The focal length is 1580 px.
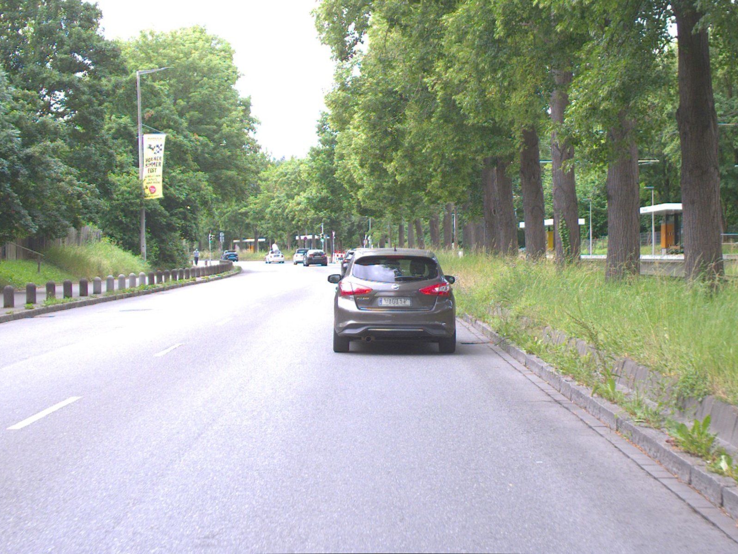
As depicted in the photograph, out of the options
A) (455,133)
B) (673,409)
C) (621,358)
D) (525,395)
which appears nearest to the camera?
(673,409)

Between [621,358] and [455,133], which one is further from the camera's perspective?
[455,133]

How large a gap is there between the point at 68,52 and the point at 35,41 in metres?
1.56

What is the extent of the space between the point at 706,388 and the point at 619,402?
2.11 m

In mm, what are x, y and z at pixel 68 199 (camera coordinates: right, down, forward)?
(-10164, -2605, 53516)

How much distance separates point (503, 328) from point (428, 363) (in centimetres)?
579

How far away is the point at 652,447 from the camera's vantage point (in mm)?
11985

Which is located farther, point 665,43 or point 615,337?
point 665,43

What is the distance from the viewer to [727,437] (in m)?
10.8

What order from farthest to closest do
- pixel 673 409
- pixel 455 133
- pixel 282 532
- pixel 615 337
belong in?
pixel 455 133 > pixel 615 337 > pixel 673 409 > pixel 282 532

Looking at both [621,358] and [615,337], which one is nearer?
[621,358]

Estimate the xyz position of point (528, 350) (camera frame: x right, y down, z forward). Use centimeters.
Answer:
(221, 100, 2188)

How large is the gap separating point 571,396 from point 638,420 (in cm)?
347

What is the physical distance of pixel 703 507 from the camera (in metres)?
9.43

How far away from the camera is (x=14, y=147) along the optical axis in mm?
50792

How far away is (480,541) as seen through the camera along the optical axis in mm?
8259

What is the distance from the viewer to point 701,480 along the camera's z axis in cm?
1004

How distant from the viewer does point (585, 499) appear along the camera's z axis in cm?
967

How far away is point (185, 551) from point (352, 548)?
836 mm

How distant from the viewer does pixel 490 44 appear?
28425 mm

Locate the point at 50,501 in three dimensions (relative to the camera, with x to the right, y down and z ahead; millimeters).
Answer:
(-1882, 1319, 9367)

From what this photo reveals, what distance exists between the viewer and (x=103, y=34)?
6418 centimetres

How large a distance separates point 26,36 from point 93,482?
188ft
